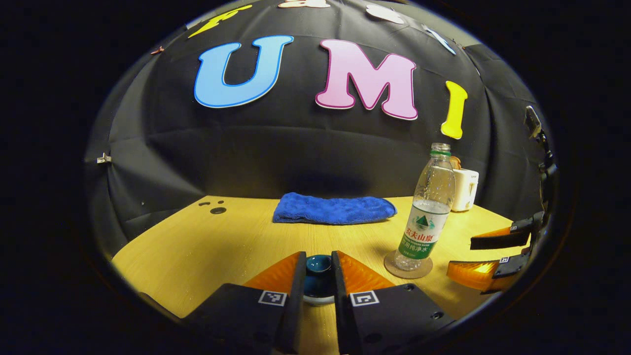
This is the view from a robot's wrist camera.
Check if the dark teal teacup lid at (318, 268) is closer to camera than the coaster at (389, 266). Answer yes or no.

Yes.

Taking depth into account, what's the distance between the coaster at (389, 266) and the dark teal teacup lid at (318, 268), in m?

Approximately 0.173 metres.

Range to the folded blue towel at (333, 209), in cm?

Approximately 47.4 centimetres.

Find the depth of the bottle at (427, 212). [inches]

Approximately 6.7 inches.

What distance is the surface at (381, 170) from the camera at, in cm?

Approximately 53.2 centimetres.

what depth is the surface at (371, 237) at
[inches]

Approximately 13.1 inches.

